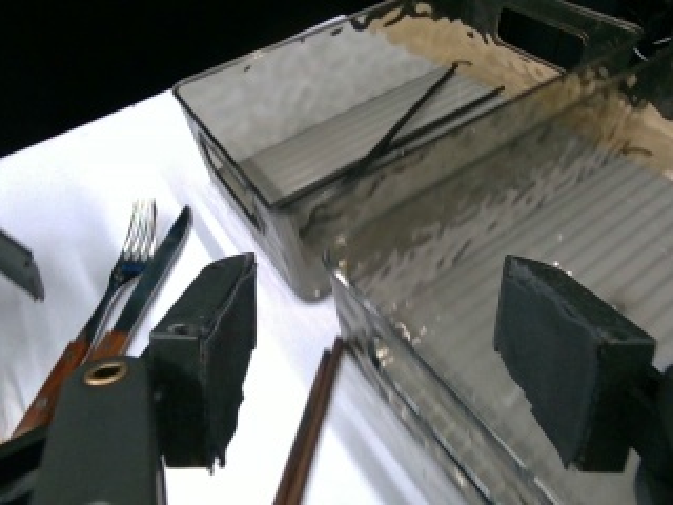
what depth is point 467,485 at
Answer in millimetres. 177 millimetres.
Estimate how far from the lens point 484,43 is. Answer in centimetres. 38.9 centimetres.
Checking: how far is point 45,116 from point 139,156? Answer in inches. 17.3 inches.
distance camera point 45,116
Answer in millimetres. 690 millimetres.
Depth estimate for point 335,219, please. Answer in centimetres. 22.6 centimetres.
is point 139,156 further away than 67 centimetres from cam No.
